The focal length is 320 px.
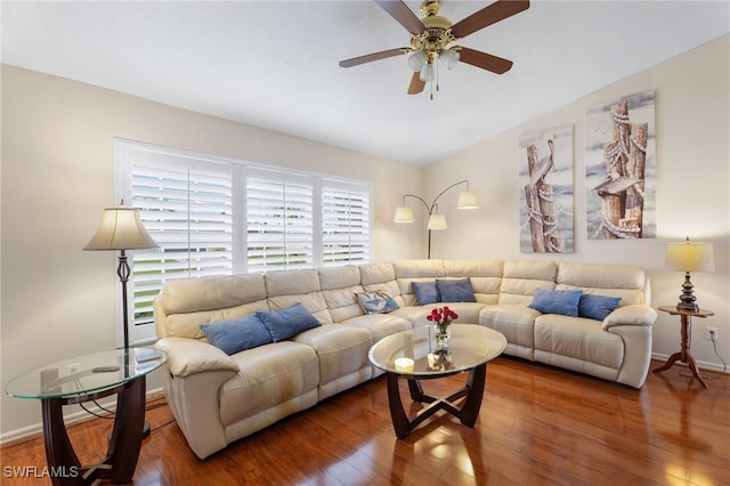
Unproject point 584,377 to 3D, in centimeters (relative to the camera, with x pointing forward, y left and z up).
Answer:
(307, -209, -128)

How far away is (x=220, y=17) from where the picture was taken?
2.05 metres

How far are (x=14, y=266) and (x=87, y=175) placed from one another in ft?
2.53

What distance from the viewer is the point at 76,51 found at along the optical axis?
214cm

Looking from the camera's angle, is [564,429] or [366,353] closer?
[564,429]

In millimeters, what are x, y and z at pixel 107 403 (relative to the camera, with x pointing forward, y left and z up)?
(2531, 2019, -1258)

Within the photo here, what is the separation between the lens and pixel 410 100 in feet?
11.2

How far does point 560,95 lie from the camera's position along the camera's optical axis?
3723mm

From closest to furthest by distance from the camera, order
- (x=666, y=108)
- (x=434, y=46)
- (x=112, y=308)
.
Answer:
(x=434, y=46)
(x=112, y=308)
(x=666, y=108)

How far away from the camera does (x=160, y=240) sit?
278cm

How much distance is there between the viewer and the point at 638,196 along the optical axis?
3502mm

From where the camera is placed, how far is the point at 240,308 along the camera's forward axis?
288 centimetres

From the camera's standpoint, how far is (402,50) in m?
2.01

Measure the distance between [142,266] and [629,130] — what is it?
5051 mm

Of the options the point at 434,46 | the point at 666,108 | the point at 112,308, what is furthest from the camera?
the point at 666,108

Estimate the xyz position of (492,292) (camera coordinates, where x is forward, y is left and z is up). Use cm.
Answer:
(432, -170, -66)

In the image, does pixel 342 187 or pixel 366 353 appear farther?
pixel 342 187

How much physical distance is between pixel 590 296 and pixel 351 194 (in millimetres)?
3043

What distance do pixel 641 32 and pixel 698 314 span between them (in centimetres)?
251

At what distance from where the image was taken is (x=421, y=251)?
5.59m

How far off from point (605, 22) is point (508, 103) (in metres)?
1.19

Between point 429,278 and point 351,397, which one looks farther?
point 429,278

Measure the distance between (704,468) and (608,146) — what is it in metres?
3.15
